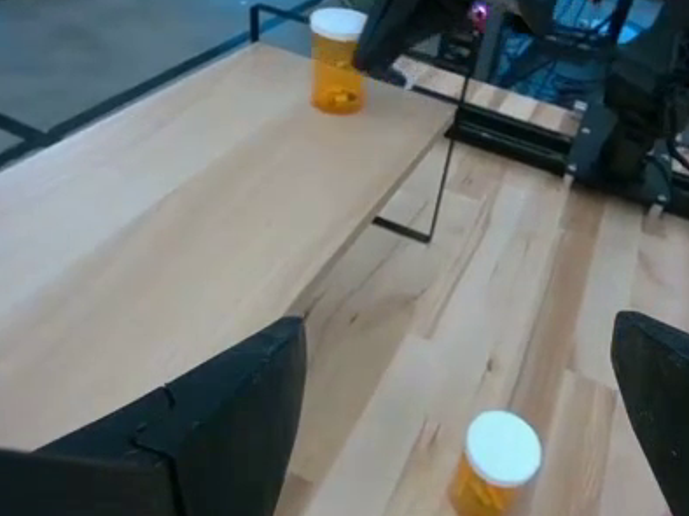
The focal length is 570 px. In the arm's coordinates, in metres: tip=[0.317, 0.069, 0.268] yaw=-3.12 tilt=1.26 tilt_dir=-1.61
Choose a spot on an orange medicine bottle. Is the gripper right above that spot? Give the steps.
Orange medicine bottle: pixel (501, 460)
Spot straight below the gripper: below the image
Error right in the image ≈ 0.078 m
Error up in the image ≈ 0.102 m
Image right, in the arm's axes = (cos(yaw), sin(yaw)) = (cos(-3.12), sin(-3.12)) = (-1.000, -0.022)
Image up, in the arm's axes = (-sin(yaw), cos(yaw)) = (0.022, -1.000)
Move = error right × image right + error up × image up = 0.078 × (-1.000, -0.022) + 0.102 × (0.022, -1.000) = (-0.076, -0.104) m
Goal = tip + move = (0.317, 0.069) + (-0.076, -0.104) = (0.241, -0.035) m
Distance to move = √((-0.076)² + (-0.104)²) = 0.129 m
Lined up (within 0.02 m)? 0.129 ≥ 0.02, so no
